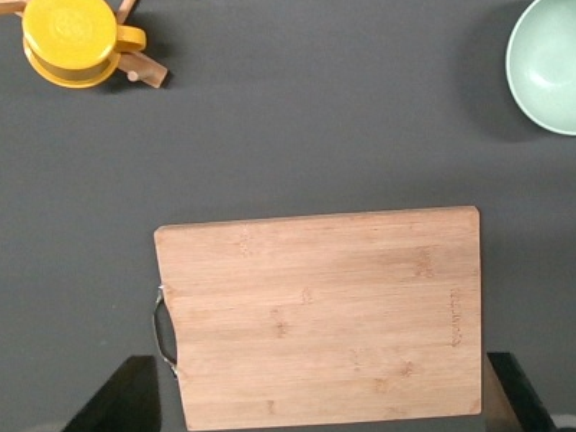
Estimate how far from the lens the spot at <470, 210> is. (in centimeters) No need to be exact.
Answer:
54
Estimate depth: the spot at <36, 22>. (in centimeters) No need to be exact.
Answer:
44
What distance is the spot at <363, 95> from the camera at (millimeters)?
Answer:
534
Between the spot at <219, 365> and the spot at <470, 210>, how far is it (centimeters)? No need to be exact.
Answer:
31
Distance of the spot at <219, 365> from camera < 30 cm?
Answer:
nope
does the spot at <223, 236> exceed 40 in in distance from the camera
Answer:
nope
